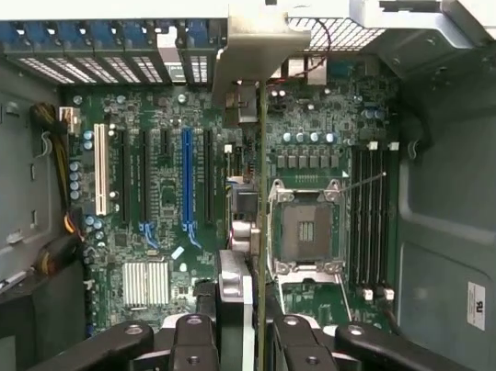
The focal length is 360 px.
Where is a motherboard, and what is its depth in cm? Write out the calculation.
Location: (160, 165)
Edge pixels: (72, 203), (394, 191)
Span in the image = √((394 − 72)² + (203 − 191)²) = 322 px
True span ≈ 31.3 cm
Depth = focal length × true span / span in the image = 360 × 31.3 / 322 = 35.0 cm
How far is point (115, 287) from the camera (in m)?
0.354
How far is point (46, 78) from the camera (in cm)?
30.7
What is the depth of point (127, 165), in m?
0.347
